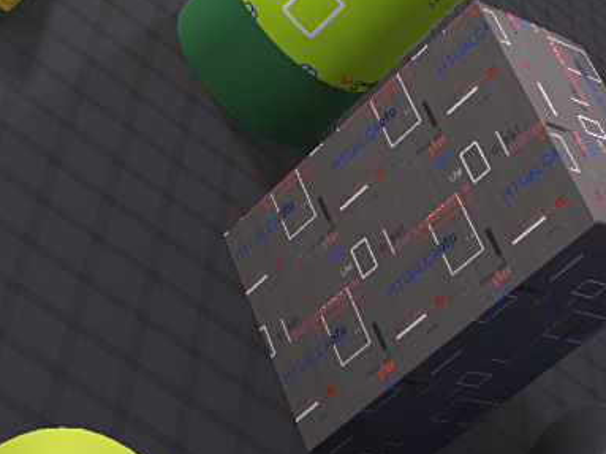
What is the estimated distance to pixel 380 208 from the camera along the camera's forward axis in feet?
1.981

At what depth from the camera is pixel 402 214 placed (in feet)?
1.955

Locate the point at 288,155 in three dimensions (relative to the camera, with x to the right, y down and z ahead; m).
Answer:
(-0.006, -0.032, 0.739)

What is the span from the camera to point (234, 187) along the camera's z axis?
0.690m

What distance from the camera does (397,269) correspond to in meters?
0.593

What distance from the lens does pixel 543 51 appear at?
0.602 meters

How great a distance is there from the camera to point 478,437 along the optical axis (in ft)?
2.297

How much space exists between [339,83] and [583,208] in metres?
0.201

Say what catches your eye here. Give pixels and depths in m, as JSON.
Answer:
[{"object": "box", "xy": [453, 241], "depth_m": 0.577}]

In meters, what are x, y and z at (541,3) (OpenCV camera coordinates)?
(0.162, -0.151, 1.108)

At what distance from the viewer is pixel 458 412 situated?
62.5 centimetres

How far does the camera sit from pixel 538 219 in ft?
1.816
